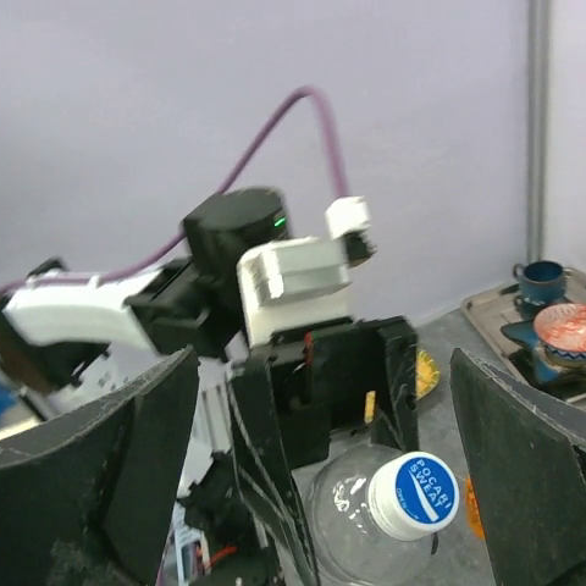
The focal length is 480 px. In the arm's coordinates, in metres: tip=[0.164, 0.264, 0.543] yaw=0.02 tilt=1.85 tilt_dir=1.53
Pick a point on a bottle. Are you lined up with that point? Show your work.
Bottle: at (377, 501)
Where the gripper would land if lowered vertically: (375, 528)
Offset right in the picture ≈ 0.004 m
Offset up in the picture ≈ 0.000 m
Picture right, in the arm's axes = (cos(yaw), sin(yaw)) = (cos(0.02), sin(0.02)) = (1.000, 0.020)
Picture up, in the arm's axes = (-sin(yaw), cos(yaw)) = (-0.020, 1.000)
Move = offset right × picture right + offset up × picture up = 0.004 × (1.000, 0.020) + 0.000 × (-0.020, 1.000) = (0.004, 0.000) m
New position = tip + move = (0.164, 0.264) + (0.004, 0.000) = (0.168, 0.264) m
Distance to move = √(0.004² + 0.000²) = 0.004 m
Lined up (within 0.02 m)? 0.004 < 0.02, so yes
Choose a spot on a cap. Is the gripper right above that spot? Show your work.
Cap: at (413, 491)
Where the gripper would land if lowered vertically: (375, 528)
Offset right in the picture ≈ 0.019 m
Offset up in the picture ≈ -0.002 m
Picture right, in the arm's axes = (cos(yaw), sin(yaw)) = (cos(0.02), sin(0.02)) = (1.000, 0.020)
Picture up, in the arm's axes = (-sin(yaw), cos(yaw)) = (-0.020, 1.000)
Move = offset right × picture right + offset up × picture up = 0.019 × (1.000, 0.020) + (-0.002) × (-0.020, 1.000) = (0.019, -0.002) m
New position = tip + move = (0.164, 0.264) + (0.019, -0.002) = (0.183, 0.262) m
Distance to move = √(0.019² + (-0.002)²) = 0.019 m
Lined up (within 0.02 m)? 0.019 < 0.02, so yes
